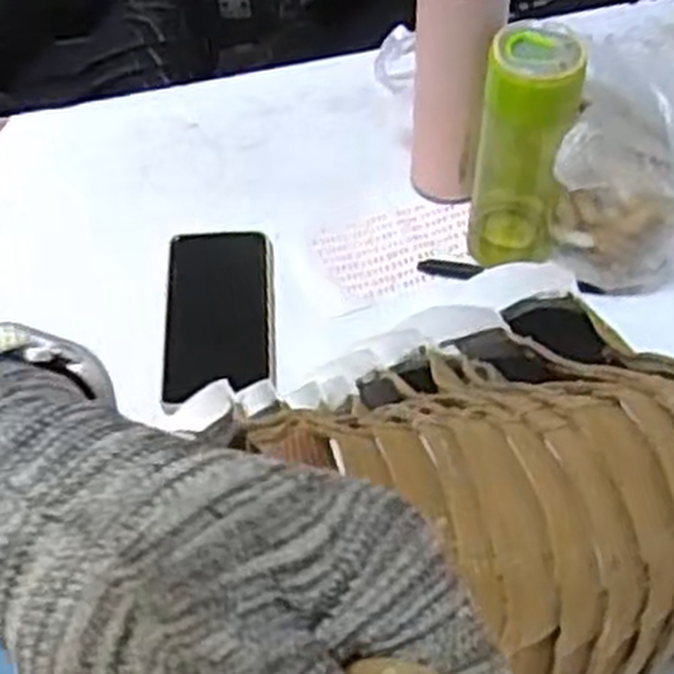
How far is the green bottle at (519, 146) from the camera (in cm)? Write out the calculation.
Edges: (542, 26), (506, 265)
Real size ≈ 17.5 cm
Apparent size = √((542 - 506)² + (265 - 26)²) = 242 px
Focal length ≈ 1030 px
Depth = focal length × real size / apparent size = 1030 × 17.5 / 242 = 74.5 cm
